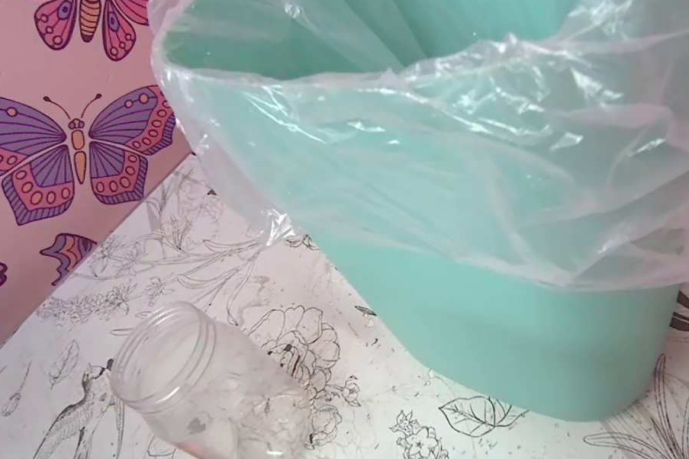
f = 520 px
### Trimming one side off the image so that the jar is cut out, which side goes, the left or right?
left

### In standard image coordinates, is the x value of the jar less than half the image width?
yes

